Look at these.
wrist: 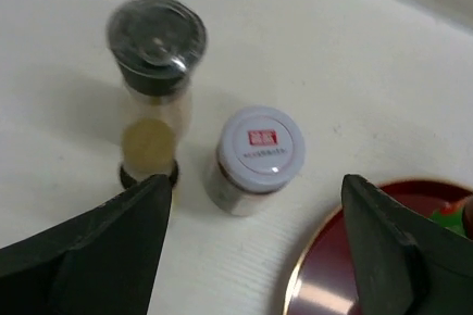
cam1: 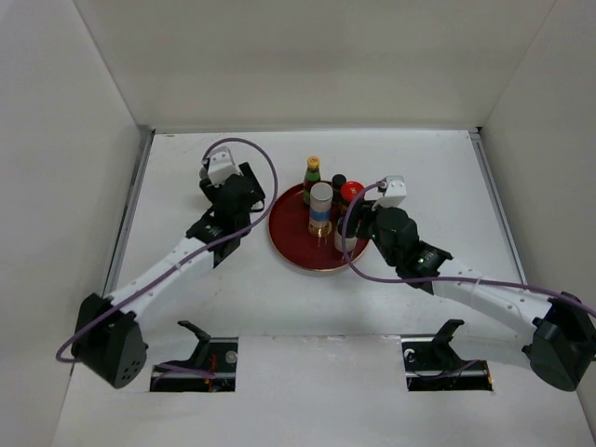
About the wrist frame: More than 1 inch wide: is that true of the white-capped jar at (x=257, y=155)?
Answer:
yes
